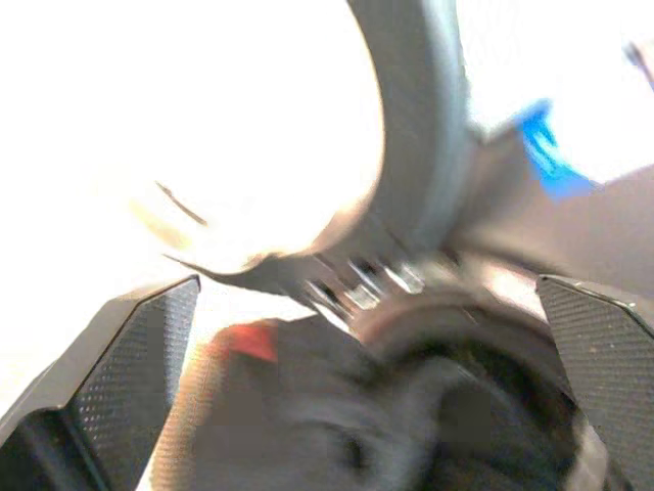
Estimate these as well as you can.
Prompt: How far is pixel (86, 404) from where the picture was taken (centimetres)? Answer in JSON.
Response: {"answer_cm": 6.2}

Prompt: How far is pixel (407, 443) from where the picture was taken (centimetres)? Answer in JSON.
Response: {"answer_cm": 40.6}

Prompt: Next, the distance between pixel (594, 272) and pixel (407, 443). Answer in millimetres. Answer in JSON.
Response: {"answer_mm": 252}

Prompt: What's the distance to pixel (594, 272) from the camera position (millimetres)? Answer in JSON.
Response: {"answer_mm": 258}

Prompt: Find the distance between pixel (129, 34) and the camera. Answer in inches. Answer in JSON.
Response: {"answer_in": 10.0}

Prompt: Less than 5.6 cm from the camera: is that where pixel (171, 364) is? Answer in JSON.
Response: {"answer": false}

